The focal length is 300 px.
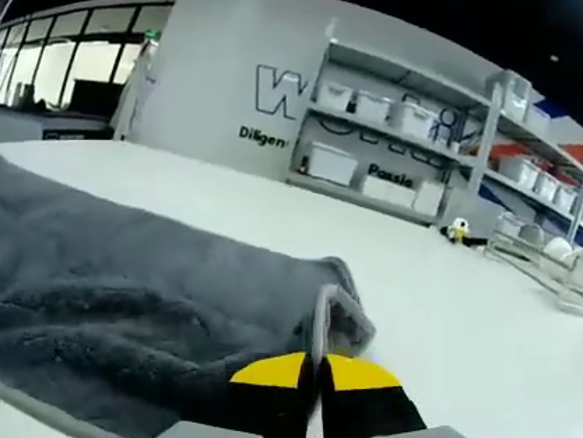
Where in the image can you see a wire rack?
(551, 242)

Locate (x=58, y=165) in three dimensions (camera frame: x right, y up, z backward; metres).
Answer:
(-0.500, 0.113, -0.479)

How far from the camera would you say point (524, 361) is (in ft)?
0.768

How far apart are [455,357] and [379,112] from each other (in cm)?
225.7

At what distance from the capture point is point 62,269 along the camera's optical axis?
18.6 centimetres

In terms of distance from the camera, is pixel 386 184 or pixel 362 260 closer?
pixel 362 260

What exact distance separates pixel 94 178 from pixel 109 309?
16.52 inches

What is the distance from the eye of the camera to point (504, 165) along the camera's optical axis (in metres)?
2.390

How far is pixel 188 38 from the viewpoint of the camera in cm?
243.1

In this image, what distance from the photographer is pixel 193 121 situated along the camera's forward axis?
2.676m

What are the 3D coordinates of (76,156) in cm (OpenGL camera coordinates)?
(-56.5, 16.3, -61.2)

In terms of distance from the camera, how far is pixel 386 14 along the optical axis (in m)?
2.424

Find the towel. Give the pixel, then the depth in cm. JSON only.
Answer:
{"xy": [83, 277], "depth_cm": 18.7}

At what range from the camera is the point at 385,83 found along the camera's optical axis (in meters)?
2.562

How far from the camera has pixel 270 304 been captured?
248 millimetres

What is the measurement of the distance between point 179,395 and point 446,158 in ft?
9.932

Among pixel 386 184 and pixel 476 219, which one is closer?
pixel 476 219

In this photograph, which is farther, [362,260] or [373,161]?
[373,161]

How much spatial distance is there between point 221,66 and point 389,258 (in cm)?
270.2
